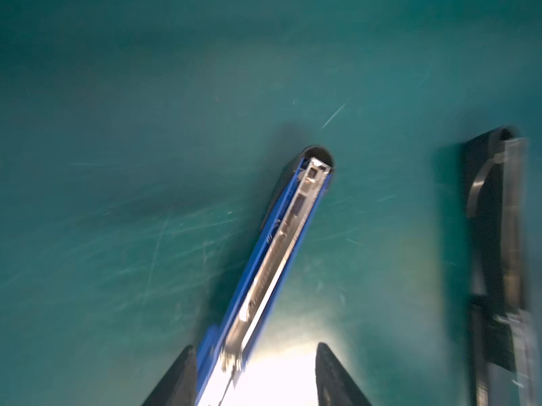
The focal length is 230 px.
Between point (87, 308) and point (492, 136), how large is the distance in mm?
324

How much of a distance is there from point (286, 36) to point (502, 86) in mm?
201

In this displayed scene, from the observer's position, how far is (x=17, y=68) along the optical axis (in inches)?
5.45

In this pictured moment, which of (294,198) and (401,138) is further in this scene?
(401,138)

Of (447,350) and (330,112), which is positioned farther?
(447,350)

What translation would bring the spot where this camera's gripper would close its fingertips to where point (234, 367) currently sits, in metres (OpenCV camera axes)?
(-0.017, 0.042, 0.049)

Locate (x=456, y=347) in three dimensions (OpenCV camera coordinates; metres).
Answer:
(0.167, 0.123, 0.210)

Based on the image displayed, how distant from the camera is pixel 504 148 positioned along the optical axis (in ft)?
0.627

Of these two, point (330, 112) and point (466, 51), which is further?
point (466, 51)

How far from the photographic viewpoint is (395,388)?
7.66 inches

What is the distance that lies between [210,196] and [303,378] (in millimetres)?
153

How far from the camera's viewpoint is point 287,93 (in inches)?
7.03

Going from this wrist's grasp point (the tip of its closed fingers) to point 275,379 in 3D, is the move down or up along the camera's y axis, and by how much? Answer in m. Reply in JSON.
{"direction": "down", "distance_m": 0.072}

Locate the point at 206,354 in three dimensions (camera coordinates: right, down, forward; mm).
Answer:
(-44, 94, 143)

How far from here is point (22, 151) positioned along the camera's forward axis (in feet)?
0.449

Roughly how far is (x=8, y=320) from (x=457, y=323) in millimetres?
349

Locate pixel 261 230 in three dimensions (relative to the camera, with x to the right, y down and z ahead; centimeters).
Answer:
(-0.8, 2.0, 16.5)

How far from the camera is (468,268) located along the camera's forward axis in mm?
215

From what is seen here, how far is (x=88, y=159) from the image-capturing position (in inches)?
5.73

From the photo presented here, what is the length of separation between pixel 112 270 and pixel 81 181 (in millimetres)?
59

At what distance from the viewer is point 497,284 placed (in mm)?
194

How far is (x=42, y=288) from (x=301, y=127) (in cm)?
20.8

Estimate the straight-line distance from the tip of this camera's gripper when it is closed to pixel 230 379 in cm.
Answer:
7.2

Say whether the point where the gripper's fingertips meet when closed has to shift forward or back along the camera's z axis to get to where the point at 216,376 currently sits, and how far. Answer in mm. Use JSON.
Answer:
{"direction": "forward", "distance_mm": 46}

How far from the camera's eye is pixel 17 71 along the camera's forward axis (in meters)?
0.138
